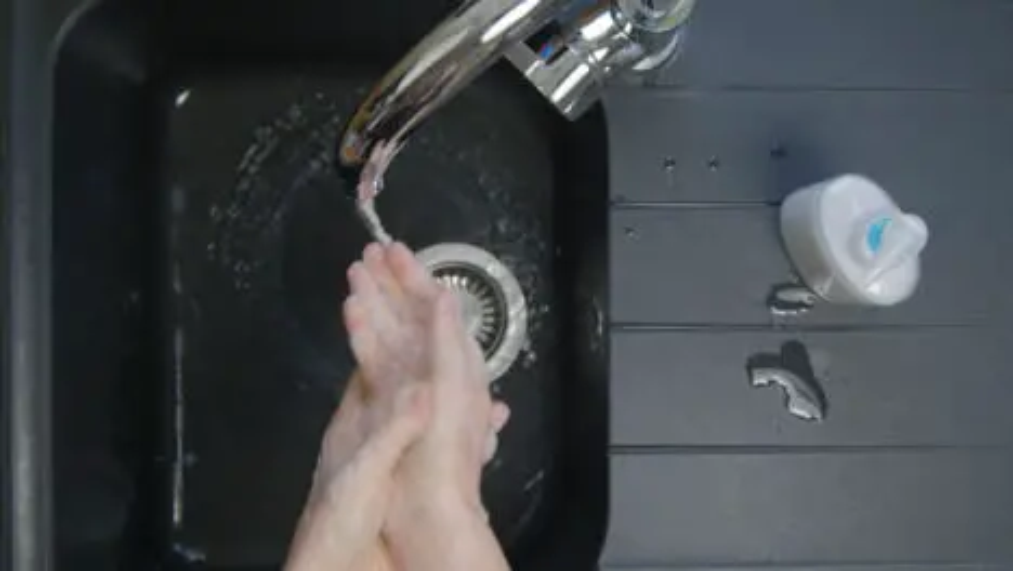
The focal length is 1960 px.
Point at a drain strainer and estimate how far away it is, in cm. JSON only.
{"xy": [483, 299], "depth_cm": 152.7}
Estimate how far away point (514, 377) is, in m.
1.555
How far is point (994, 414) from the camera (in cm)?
145.7
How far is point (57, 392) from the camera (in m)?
1.365
